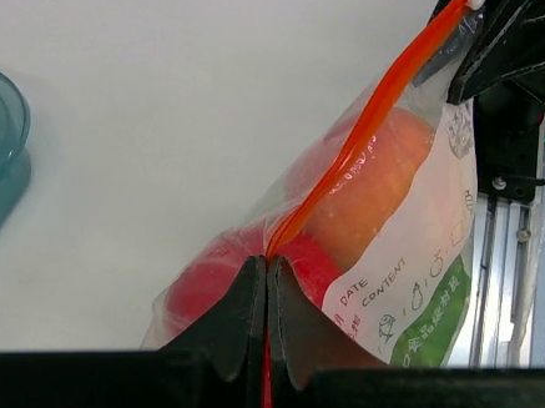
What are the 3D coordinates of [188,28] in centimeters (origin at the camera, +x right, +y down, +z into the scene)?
(-9.7, -20.3, 56.0)

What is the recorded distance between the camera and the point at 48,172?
0.482m

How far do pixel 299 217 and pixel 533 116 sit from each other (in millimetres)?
392

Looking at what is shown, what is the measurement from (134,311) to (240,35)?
326 mm

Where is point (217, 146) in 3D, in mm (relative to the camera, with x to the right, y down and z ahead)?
(-56, -58, 494)

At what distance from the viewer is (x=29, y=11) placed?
1.875 feet

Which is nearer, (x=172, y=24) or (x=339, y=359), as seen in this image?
(x=339, y=359)

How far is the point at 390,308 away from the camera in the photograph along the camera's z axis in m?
0.188

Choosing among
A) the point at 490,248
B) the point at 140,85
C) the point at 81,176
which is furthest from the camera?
the point at 140,85

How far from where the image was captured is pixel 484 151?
47.5cm

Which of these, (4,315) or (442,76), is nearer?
(442,76)

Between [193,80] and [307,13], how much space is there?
15.9 centimetres

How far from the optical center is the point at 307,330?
9.1cm

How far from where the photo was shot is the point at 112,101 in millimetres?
517

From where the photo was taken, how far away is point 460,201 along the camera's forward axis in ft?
0.660

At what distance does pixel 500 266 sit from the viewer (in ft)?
1.447

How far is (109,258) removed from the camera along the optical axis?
0.445 m

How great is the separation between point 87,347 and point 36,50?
0.345 meters

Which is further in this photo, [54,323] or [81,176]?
[81,176]

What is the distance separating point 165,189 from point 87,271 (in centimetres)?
10.5

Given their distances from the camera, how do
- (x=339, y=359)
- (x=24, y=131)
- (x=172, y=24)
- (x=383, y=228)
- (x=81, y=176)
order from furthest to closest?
(x=172, y=24) > (x=81, y=176) > (x=24, y=131) > (x=383, y=228) > (x=339, y=359)

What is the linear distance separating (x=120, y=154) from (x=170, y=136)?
0.053 meters

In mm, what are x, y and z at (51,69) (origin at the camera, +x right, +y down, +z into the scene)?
(-246, -150, 536)
